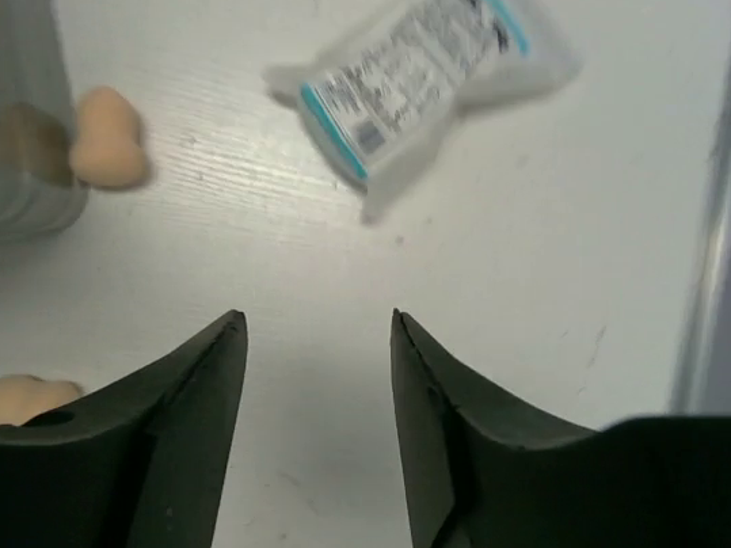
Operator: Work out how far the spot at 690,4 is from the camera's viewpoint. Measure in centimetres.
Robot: 34.9
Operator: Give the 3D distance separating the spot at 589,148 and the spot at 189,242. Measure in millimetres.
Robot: 259
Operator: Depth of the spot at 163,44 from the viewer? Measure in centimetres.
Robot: 31.1
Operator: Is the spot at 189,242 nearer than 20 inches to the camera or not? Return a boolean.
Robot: True
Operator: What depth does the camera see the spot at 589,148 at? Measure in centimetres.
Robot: 34.4
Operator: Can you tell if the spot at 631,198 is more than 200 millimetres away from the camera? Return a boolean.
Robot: True
